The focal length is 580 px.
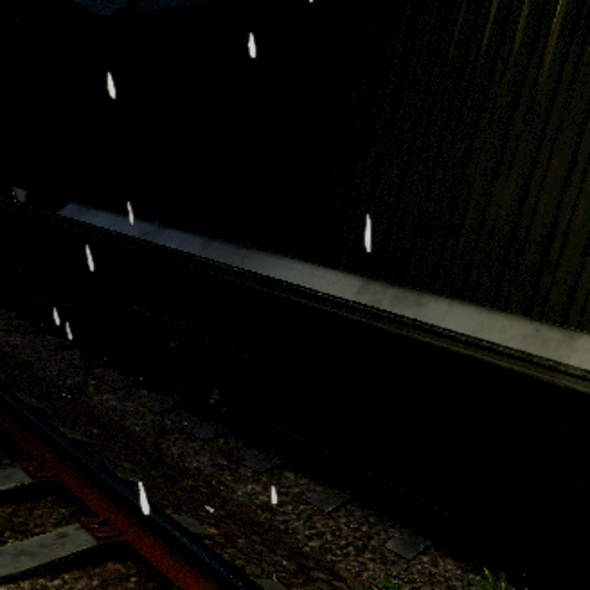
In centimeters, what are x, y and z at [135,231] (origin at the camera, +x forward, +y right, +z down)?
(735, -177, -67)

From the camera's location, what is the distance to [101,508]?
3.24 m

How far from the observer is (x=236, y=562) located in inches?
124

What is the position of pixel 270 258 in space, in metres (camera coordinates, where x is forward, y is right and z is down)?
(5.74, -0.18, -0.31)

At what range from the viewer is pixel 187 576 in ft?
8.76

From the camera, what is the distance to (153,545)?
2.89 m

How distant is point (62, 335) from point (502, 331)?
6.28m

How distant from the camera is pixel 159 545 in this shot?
2.88 m

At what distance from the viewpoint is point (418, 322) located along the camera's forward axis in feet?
14.1

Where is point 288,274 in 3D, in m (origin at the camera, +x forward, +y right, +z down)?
(5.43, -0.01, -0.15)

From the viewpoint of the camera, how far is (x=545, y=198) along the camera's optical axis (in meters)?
3.97

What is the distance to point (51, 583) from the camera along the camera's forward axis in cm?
269

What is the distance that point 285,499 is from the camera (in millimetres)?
4336
